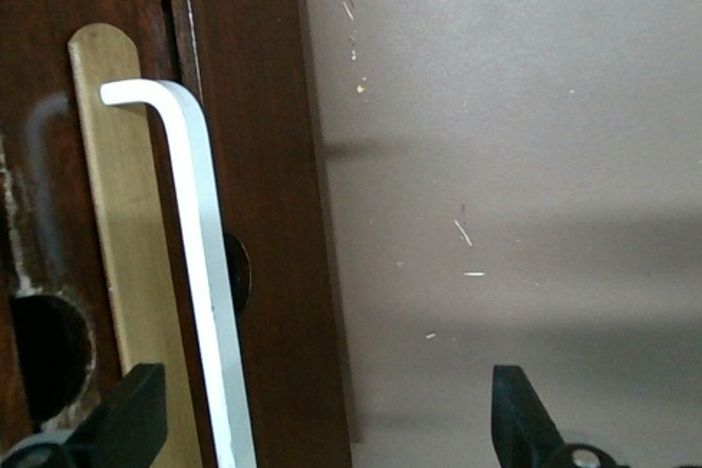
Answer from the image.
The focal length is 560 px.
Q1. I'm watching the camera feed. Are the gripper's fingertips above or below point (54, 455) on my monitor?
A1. above

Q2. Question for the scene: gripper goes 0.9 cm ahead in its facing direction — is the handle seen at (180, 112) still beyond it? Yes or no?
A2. yes

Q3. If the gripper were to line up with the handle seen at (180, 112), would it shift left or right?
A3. left

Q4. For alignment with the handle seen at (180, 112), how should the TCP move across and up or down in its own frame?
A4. left by 4.9 cm, up by 7.9 cm

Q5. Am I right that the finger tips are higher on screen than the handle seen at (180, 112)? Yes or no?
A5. no

